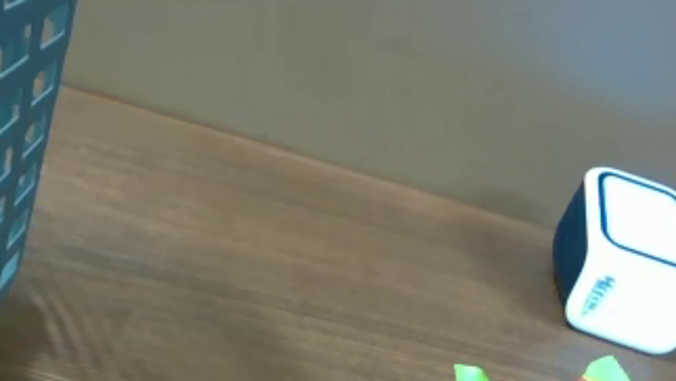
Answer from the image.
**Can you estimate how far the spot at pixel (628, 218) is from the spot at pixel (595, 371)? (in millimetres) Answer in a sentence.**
The distance separating the spot at pixel (595, 371) and the spot at pixel (628, 218) is roughly 181 mm.

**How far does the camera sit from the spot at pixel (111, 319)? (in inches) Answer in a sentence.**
The range from the camera to the spot at pixel (111, 319) is 14.2 in.

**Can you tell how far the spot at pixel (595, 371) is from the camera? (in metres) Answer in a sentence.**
Looking through the camera, the spot at pixel (595, 371) is about 0.372 m away.

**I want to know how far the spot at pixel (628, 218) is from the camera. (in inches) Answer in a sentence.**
The estimated depth of the spot at pixel (628, 218) from the camera is 20.4 in.

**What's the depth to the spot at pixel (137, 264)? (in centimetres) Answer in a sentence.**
Measured from the camera, the spot at pixel (137, 264) is 41.1 cm away.

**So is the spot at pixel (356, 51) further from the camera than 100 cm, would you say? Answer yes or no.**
No.

